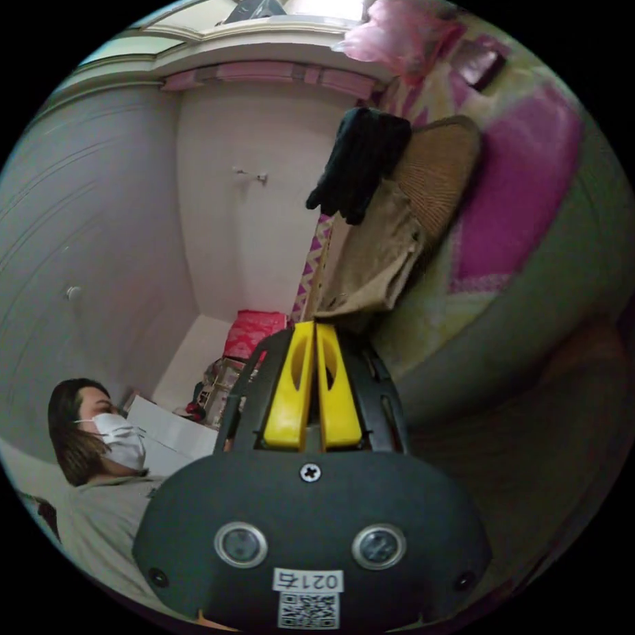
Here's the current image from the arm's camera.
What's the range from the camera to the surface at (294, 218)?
Around 2.47 metres
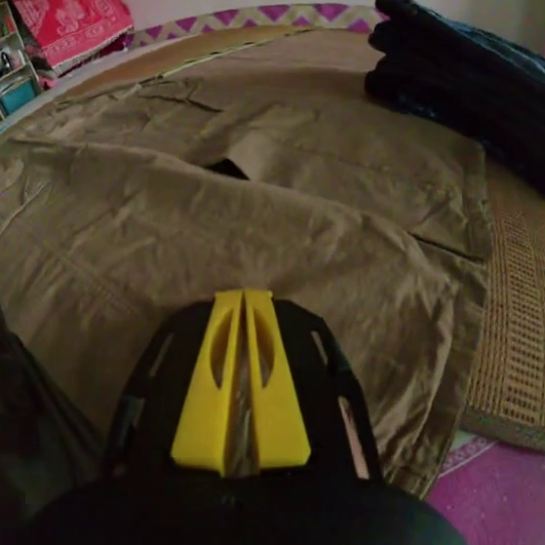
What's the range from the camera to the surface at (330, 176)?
Around 0.35 metres
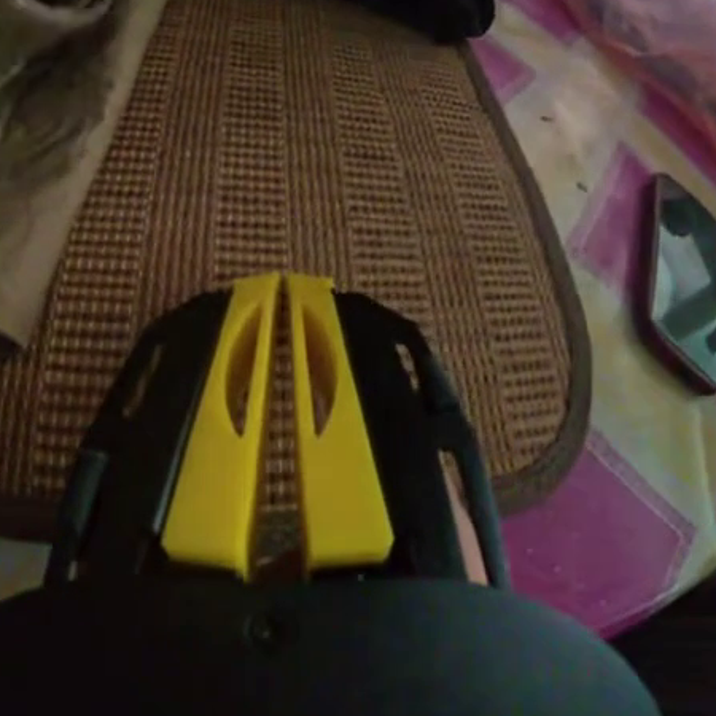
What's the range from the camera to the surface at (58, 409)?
Around 0.17 metres
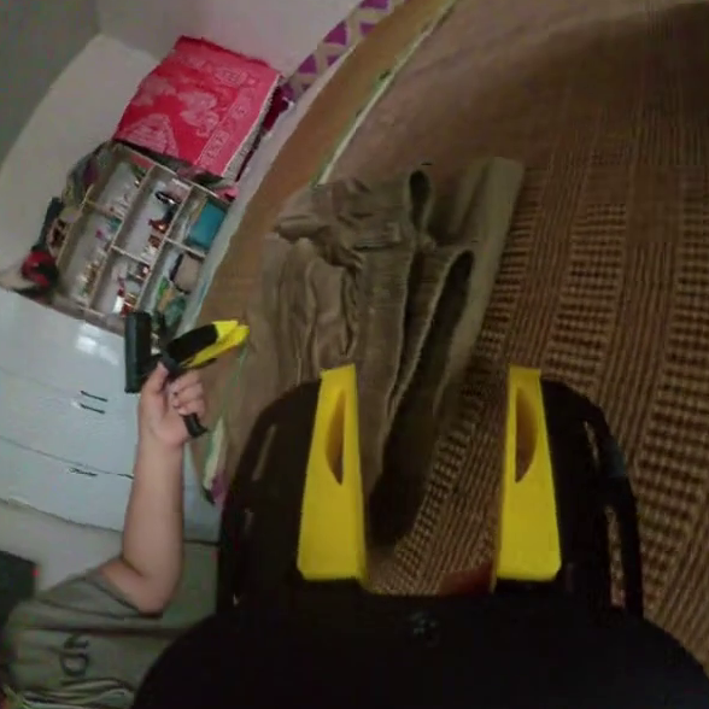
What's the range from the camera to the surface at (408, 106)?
Around 0.54 metres
